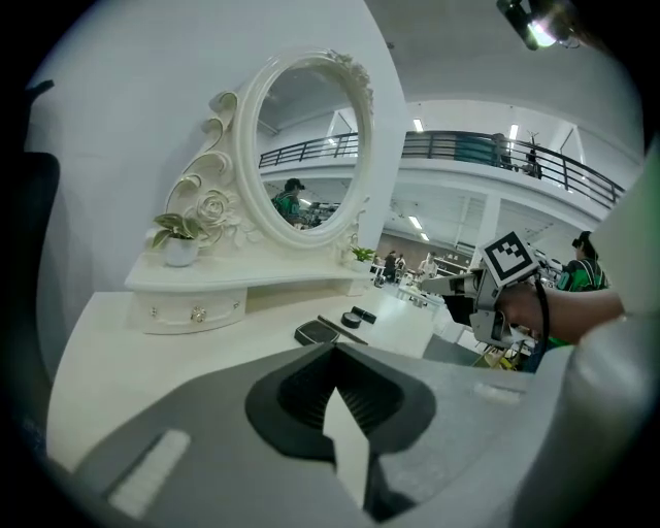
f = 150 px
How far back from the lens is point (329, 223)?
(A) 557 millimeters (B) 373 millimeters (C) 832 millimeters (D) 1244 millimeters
(A) 557 millimeters
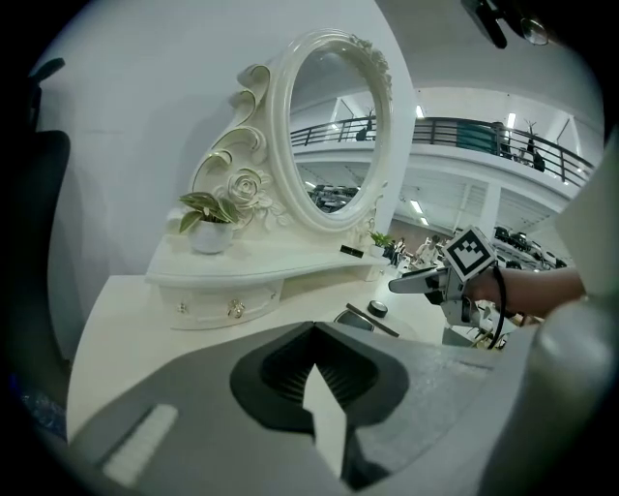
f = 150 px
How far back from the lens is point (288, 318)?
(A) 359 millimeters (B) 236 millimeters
(B) 236 millimeters
